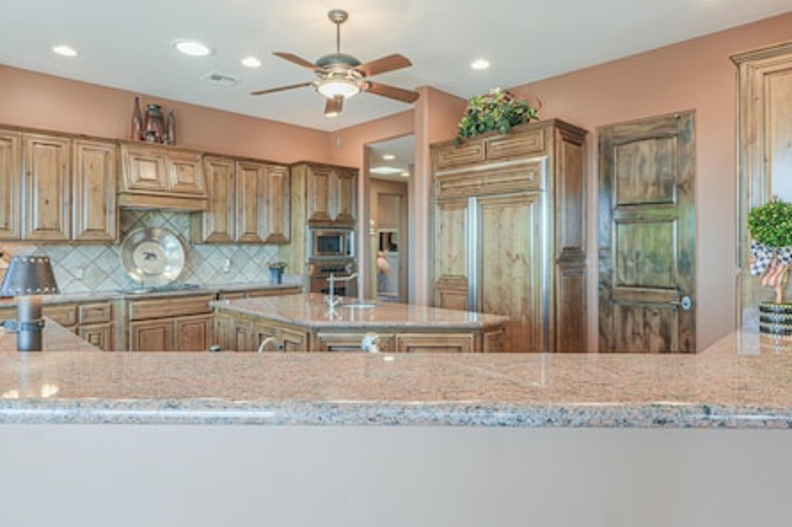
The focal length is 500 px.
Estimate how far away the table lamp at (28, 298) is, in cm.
153.2
